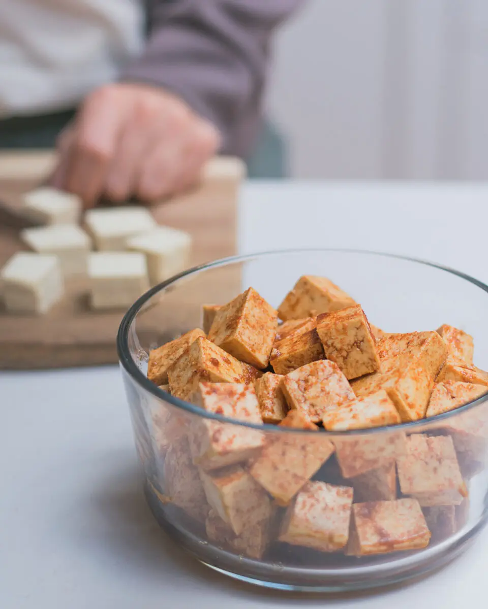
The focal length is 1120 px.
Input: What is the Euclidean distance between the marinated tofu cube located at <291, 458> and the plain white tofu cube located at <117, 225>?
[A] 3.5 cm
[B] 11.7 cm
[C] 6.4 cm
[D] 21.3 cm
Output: [D]
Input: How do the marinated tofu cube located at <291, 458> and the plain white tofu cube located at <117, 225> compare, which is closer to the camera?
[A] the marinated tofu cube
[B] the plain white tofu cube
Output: [A]
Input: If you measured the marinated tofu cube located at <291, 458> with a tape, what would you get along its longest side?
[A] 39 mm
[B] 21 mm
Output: [B]
